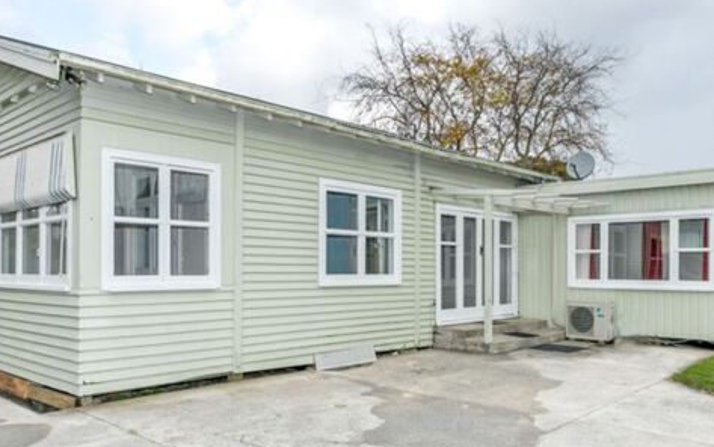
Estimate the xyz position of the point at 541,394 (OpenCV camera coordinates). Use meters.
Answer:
(1.86, 1.73, 6.25)

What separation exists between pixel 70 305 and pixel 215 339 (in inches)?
61.0

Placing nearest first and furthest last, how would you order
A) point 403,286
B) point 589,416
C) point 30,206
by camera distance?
point 589,416 < point 30,206 < point 403,286

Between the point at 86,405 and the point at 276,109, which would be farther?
the point at 276,109

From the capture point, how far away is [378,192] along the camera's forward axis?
871 cm

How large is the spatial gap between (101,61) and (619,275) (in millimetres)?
8305

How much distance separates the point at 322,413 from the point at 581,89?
18170mm

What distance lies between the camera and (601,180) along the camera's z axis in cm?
978

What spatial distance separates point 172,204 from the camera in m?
6.36

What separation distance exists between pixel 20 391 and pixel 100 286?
1.83 meters

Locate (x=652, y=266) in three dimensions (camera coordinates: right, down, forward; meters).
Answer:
(4.62, 0.67, 9.60)

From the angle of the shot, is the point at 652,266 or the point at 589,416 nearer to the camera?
the point at 589,416

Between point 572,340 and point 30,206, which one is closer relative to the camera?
point 30,206

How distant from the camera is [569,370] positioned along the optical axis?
752 cm

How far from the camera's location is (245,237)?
696cm

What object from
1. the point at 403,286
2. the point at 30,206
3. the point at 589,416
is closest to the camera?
the point at 589,416

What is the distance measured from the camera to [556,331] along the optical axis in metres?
10.2

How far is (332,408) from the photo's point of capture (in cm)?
571

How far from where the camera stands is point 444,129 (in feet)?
71.0

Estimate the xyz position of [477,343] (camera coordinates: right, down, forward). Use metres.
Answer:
(1.75, 1.74, 8.95)

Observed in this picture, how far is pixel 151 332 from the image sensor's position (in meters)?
6.11

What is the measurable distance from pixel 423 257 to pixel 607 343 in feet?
10.6

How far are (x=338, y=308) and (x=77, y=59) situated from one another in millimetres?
4387
